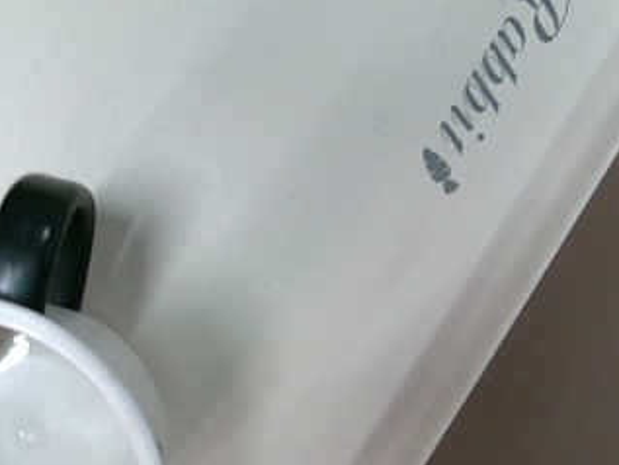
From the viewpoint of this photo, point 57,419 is 236 millimetres away.
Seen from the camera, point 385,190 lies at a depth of 259 millimetres.
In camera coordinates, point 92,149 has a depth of 245 millimetres.
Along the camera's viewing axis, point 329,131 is 257 millimetres out.
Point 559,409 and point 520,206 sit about 72 millimetres from each other.
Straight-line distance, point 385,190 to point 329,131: 27 millimetres.
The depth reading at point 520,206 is 266 millimetres.
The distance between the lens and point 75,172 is 243 millimetres.
